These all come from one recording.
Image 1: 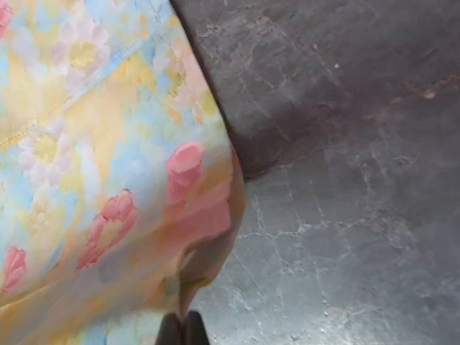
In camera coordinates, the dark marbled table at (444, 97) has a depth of seventeen centimetres.
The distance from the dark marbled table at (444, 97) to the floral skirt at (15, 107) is twenty-six centimetres.
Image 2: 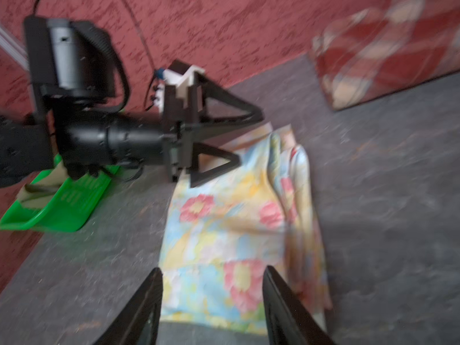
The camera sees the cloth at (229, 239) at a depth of twenty-one centimetres.
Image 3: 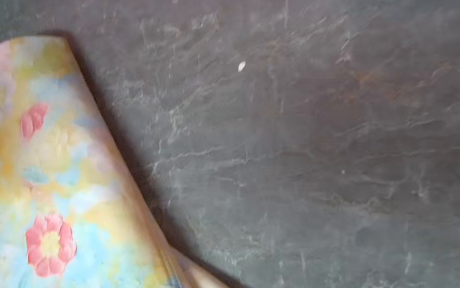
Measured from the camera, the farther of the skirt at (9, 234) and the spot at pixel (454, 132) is the skirt at (9, 234).
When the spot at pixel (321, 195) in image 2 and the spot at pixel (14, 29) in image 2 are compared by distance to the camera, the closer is the spot at pixel (321, 195) in image 2.
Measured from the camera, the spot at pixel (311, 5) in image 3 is twenty-seven centimetres away.
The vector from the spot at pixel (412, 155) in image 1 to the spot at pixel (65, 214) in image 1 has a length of twenty-one centimetres.
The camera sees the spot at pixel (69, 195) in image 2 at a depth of thirty-nine centimetres.
